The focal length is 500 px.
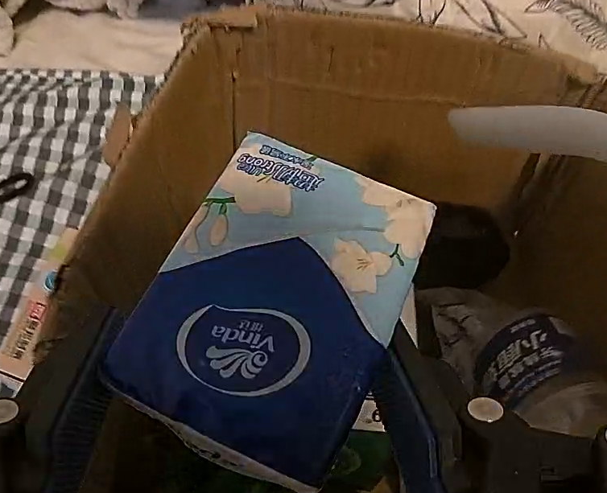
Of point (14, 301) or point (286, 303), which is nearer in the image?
point (286, 303)

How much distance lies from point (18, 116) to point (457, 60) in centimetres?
34.2

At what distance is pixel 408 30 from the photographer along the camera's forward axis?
0.722 feet

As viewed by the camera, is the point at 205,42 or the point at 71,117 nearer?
the point at 205,42

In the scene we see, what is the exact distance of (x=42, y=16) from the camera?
0.478 metres

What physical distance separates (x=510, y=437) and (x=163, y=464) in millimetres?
145

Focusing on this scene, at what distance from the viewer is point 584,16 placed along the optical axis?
39.8 cm

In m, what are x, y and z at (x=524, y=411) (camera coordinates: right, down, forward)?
(0.092, 0.069, 0.184)

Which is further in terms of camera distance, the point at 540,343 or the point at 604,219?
the point at 604,219

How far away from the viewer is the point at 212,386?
9.1cm

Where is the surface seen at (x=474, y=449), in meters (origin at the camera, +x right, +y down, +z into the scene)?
(0.030, 0.035, 0.076)

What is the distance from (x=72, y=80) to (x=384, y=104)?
0.297 metres

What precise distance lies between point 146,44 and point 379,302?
446mm

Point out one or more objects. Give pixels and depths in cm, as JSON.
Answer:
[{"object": "tissue pack", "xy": [269, 306], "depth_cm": 9.9}, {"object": "cardboard box", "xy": [341, 65], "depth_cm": 24.0}]

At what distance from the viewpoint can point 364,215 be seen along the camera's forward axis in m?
0.111

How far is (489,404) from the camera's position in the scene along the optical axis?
83 millimetres

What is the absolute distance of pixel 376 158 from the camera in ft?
0.940

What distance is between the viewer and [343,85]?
0.819ft
